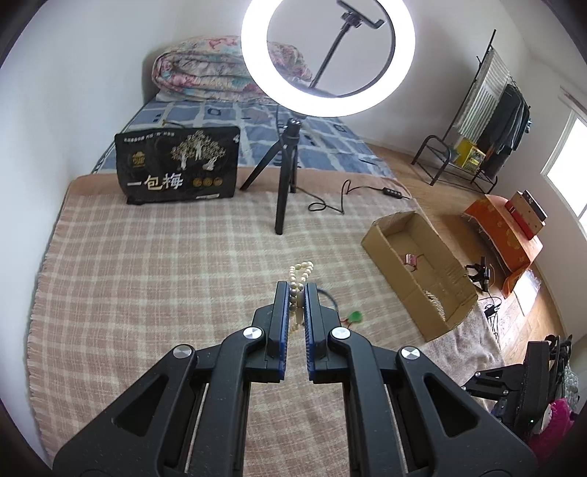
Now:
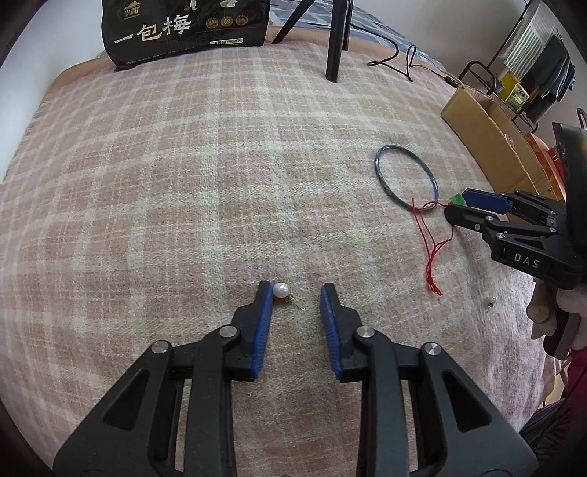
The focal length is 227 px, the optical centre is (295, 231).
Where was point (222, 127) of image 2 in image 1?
[211, 285]
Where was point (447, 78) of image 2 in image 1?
[384, 189]
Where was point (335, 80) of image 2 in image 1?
[281, 232]
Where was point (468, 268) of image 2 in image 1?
hidden
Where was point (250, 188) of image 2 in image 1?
[228, 324]
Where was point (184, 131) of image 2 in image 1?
[190, 285]
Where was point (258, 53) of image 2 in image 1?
[230, 209]
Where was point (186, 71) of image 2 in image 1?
[183, 226]
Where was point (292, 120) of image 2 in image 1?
[249, 279]
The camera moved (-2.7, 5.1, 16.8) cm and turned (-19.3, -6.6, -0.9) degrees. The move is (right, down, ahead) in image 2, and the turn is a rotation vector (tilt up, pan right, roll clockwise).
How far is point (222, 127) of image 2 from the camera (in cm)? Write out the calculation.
Same point in image 1: (211, 285)
Lens distortion: too large to triangulate
Depth ~ 16.0 cm
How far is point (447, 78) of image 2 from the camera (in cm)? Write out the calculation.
Same point in image 1: (384, 189)
Lens distortion: too large to triangulate
Depth ~ 35.2 cm
